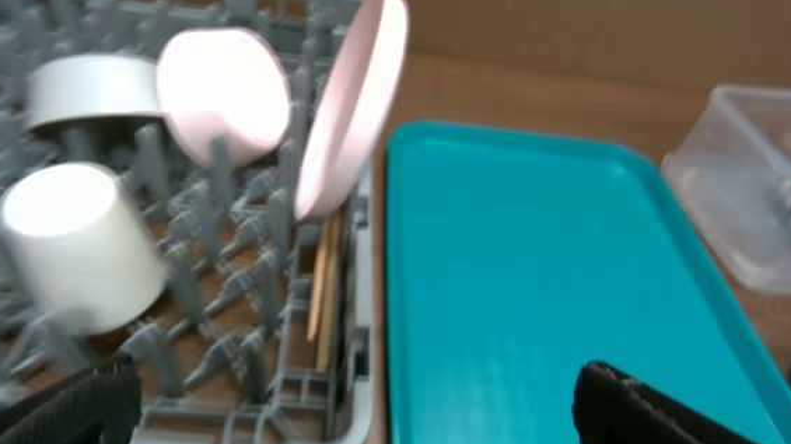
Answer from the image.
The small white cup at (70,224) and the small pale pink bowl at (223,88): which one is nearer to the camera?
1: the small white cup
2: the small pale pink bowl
1

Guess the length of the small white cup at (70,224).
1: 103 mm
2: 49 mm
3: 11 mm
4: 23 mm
1

